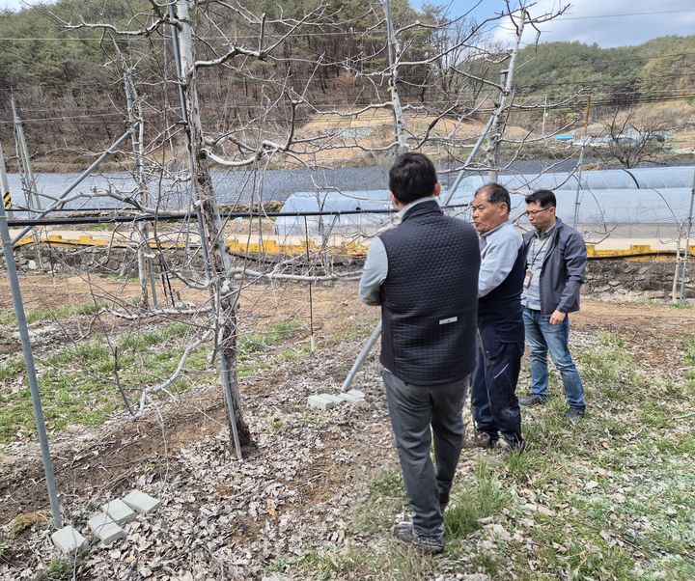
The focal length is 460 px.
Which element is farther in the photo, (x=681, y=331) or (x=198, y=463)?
(x=681, y=331)

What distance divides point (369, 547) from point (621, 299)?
8859 mm

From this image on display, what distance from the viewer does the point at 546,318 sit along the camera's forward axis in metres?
3.69

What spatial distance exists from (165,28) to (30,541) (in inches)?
137

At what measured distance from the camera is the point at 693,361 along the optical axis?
513 centimetres

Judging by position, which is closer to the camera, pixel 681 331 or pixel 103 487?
pixel 103 487

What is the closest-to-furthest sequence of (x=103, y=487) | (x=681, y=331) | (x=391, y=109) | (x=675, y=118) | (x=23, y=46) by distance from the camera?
1. (x=103, y=487)
2. (x=391, y=109)
3. (x=681, y=331)
4. (x=23, y=46)
5. (x=675, y=118)

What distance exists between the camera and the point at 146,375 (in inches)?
201

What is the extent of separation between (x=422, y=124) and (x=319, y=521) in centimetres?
531

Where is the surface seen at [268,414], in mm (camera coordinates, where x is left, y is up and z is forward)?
(710, -1120, 4133)

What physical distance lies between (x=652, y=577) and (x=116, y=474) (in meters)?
3.38

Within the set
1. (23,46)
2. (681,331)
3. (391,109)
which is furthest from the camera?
(23,46)

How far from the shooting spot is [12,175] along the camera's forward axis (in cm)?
2167

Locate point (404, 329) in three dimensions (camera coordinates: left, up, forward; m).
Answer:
(-0.25, -0.17, 2.03)

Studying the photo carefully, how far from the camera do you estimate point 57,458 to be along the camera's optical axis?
12.0 ft

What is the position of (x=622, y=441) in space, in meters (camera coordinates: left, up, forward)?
(-2.10, -1.15, 3.49)

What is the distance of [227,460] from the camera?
3402 millimetres

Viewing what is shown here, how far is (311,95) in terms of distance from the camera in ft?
20.4

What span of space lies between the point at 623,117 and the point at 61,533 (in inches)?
1442

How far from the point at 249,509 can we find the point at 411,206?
84.6 inches

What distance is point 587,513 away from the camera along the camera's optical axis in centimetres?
269

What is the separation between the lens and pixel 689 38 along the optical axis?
164 feet

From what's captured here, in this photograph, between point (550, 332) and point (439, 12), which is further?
point (439, 12)
